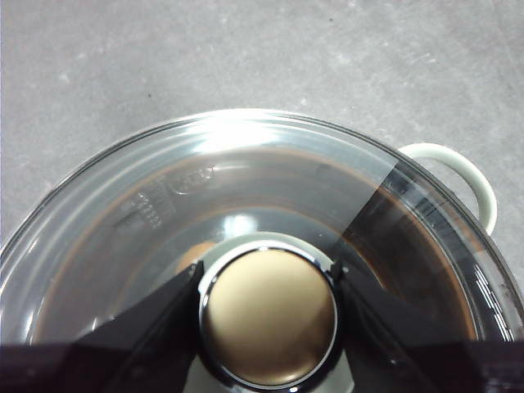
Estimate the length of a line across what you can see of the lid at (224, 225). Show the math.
Real size ≈ 21.4 cm
Opposite edges: (21, 226), (477, 224)
Apparent size = √((477 - 21)² + (226 - 224)²) = 456 px
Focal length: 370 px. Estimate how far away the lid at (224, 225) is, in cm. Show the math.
Depth = focal length × real size / apparent size = 370 × 21.4 / 456 = 17.4 cm
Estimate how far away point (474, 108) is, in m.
0.39
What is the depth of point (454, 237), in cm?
17.8
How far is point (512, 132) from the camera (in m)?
0.38
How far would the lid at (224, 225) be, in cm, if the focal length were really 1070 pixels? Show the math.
Depth = focal length × real size / apparent size = 1070 × 21.4 / 456 = 50.2 cm
